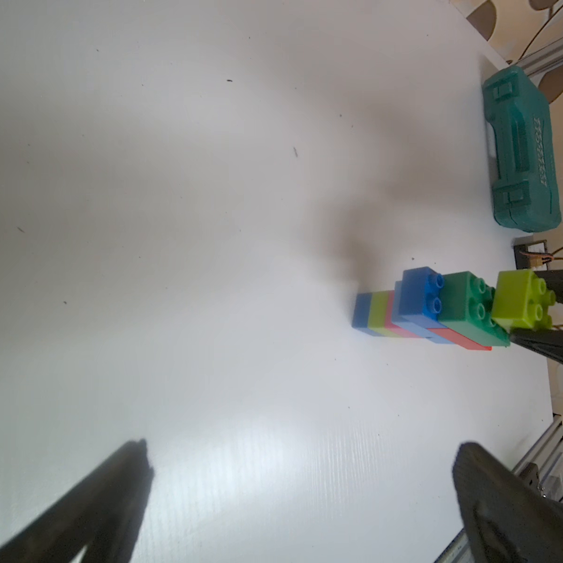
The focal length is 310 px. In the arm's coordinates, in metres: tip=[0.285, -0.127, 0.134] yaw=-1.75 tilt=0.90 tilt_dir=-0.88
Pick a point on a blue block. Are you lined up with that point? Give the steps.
Blue block: at (428, 312)
Where the gripper would land, going straight down: (172, 398)
Gap right in the image: about 0.139 m
Gap up in the image: about 0.050 m
Image right, in the arm's axes = (cos(yaw), sin(yaw)) = (cos(-1.75), sin(-1.75)) = (-0.178, -0.984)
Image up, in the arm's axes = (-sin(yaw), cos(yaw)) = (0.984, -0.178)
Move = gap right * image right + gap up * image up = 0.139 * (-0.178, -0.984) + 0.050 * (0.984, -0.178) = (0.024, -0.146) m
New position = tip + move = (0.285, -0.127) + (0.024, -0.146) = (0.309, -0.273) m
Length of the move = sqrt(0.024^2 + (-0.146)^2) = 0.148 m
Lined up (within 0.02 m)? 0.148 >= 0.02, so no
